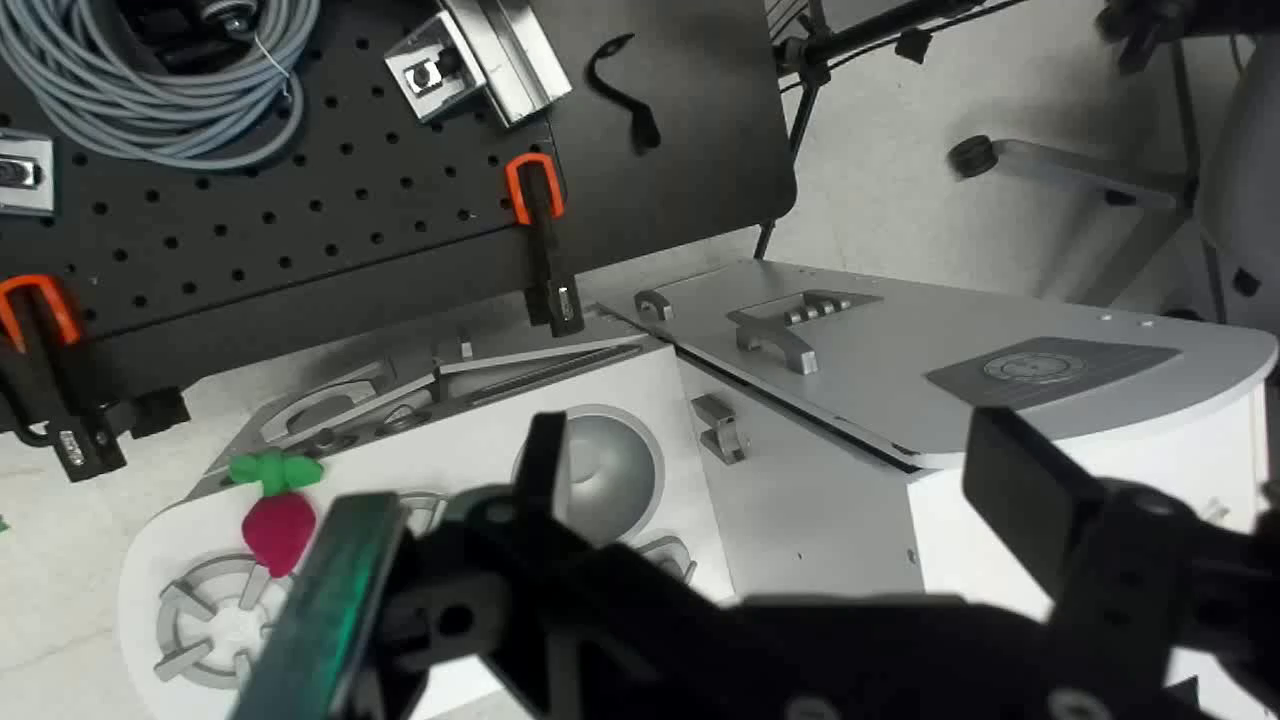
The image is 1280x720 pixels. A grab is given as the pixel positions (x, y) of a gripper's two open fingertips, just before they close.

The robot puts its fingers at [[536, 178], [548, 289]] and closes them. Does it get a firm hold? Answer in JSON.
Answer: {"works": false, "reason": "too_narrow"}

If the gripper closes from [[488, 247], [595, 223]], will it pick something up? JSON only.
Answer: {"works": true}

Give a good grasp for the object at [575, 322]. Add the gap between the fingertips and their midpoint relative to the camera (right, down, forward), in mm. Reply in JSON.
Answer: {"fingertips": [[513, 250], [573, 235]], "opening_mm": 37, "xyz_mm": [-57, -71, 434]}

